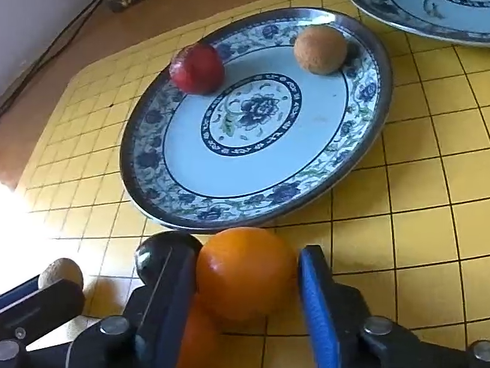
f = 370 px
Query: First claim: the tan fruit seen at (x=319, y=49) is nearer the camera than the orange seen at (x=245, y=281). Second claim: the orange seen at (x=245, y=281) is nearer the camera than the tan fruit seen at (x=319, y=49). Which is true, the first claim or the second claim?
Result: The second claim
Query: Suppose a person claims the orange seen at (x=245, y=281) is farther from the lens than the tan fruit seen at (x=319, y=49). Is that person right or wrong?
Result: Wrong
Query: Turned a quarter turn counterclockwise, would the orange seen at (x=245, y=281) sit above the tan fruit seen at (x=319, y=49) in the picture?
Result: No
